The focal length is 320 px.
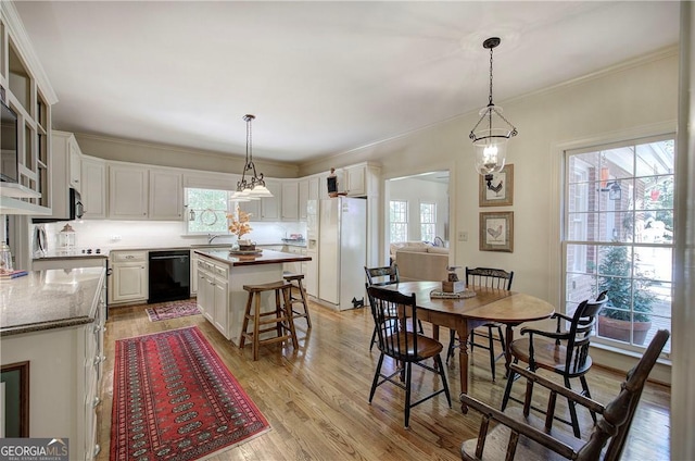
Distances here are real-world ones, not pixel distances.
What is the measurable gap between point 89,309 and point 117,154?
4707 mm

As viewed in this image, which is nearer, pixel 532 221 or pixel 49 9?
pixel 49 9

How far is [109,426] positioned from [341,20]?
124 inches

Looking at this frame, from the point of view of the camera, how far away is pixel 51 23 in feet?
7.39

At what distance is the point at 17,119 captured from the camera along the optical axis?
2018 millimetres

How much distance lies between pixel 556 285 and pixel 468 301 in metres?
1.35

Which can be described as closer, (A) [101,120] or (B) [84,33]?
(B) [84,33]

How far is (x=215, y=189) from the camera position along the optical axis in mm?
5957

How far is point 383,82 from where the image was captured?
312 centimetres

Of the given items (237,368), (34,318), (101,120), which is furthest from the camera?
(101,120)

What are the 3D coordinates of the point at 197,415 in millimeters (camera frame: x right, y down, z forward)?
(-1055, 1298, 2238)

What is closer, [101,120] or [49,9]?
[49,9]

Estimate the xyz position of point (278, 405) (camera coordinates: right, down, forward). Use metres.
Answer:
(-0.51, 1.30, 2.37)

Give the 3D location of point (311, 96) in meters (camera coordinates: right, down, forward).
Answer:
(-0.40, -1.46, 3.47)

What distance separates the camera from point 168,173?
5.47 m

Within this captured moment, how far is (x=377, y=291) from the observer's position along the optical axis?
2.25 meters

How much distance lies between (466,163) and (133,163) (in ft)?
16.6

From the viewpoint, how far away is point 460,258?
4039 millimetres

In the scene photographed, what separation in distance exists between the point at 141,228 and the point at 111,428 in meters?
4.15

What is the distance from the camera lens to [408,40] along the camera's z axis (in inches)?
95.7

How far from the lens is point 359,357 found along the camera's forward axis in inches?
126

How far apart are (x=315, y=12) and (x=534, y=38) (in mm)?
1648

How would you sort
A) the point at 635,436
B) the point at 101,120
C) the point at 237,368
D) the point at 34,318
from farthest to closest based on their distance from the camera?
the point at 101,120, the point at 237,368, the point at 635,436, the point at 34,318
